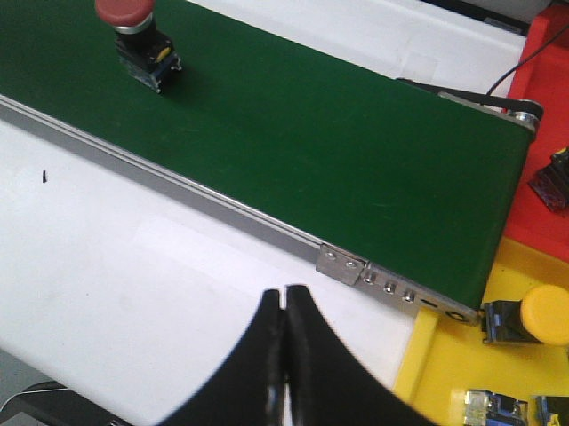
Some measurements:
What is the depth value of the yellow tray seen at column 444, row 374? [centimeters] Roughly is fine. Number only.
33
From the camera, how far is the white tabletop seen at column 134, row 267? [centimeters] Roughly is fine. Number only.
37
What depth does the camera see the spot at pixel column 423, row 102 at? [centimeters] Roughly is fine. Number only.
34
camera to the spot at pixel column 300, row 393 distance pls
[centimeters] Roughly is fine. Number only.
7
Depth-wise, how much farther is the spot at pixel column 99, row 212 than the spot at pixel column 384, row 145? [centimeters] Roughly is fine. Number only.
6
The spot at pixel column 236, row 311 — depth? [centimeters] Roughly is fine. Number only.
35
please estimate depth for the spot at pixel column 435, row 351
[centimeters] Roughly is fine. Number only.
34
